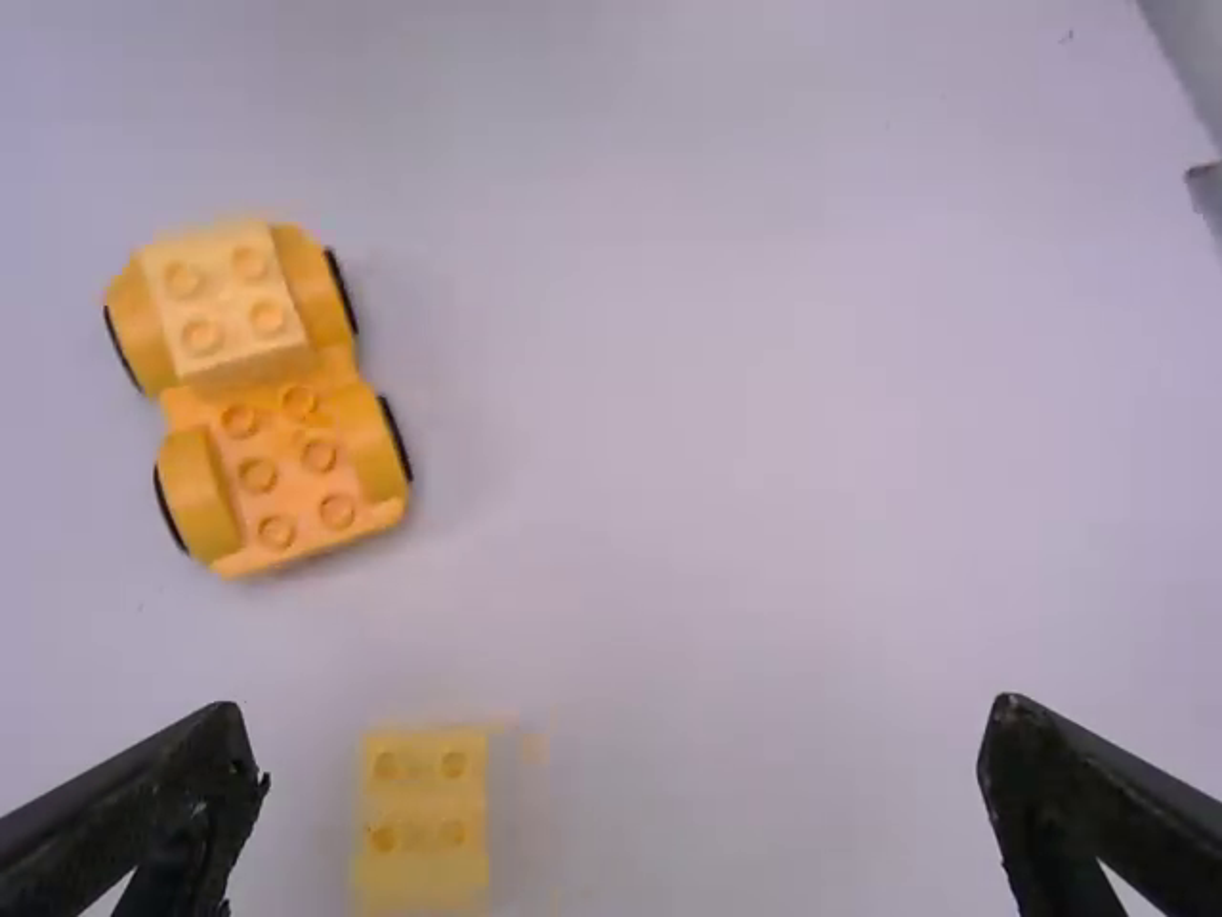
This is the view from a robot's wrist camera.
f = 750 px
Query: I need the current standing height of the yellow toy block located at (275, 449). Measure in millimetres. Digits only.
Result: 41
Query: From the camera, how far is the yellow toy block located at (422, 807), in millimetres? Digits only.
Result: 183
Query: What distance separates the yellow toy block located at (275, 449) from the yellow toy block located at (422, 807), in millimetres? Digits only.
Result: 98
